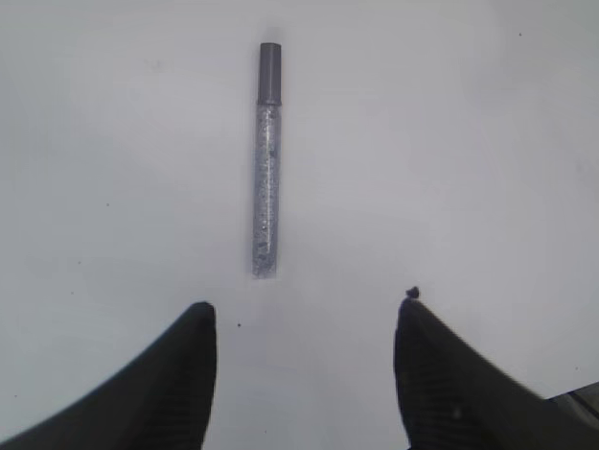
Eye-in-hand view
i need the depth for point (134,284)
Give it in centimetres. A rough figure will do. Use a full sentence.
Point (134,284) has a depth from the camera of 27 centimeters.
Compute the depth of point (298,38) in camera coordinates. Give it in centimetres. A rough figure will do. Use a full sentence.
In this image, the depth of point (298,38) is roughly 26 centimeters.
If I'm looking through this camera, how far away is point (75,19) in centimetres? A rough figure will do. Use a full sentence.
In camera coordinates, point (75,19) has a depth of 24 centimeters.
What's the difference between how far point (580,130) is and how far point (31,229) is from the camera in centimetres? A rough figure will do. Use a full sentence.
Along the optical axis, point (580,130) lies beyond point (31,229) by 4 centimeters.
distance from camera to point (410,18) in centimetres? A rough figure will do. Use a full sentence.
Point (410,18) is at a depth of 27 centimeters.
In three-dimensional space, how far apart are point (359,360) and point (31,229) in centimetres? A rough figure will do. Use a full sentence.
The segment joining point (359,360) and point (31,229) has a length of 20 centimeters.
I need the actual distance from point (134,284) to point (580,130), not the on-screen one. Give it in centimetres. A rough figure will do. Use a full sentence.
The 3D distance between point (134,284) and point (580,130) comes to 28 centimeters.
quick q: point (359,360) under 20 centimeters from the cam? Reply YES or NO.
NO
